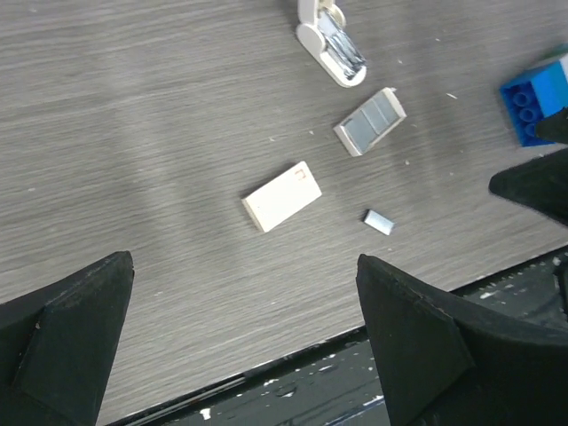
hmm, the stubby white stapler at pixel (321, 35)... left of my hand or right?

My answer: right.

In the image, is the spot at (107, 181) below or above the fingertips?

In the image, the spot at (107, 181) is above the fingertips.

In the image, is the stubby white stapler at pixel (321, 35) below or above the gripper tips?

In the image, the stubby white stapler at pixel (321, 35) is above the gripper tips.

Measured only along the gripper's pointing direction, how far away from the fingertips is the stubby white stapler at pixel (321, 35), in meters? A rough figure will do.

I'd say 0.20 meters.

